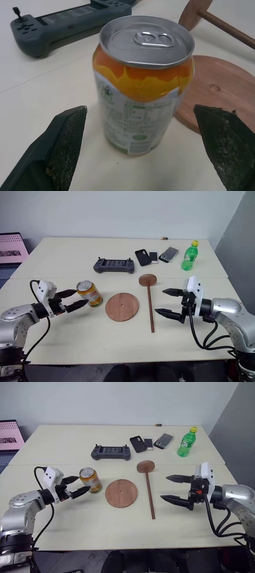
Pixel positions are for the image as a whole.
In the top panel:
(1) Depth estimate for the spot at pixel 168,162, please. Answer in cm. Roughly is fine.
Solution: It's 15 cm away.
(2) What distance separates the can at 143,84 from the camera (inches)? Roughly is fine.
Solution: It's 3 in away.
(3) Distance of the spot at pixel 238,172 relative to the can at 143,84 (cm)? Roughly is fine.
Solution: That's roughly 6 cm.
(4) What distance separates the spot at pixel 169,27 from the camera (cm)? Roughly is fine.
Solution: Roughly 11 cm from the viewpoint.
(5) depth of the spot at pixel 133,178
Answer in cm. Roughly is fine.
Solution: The spot at pixel 133,178 sits about 15 cm away.
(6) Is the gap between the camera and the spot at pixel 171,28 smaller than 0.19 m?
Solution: yes
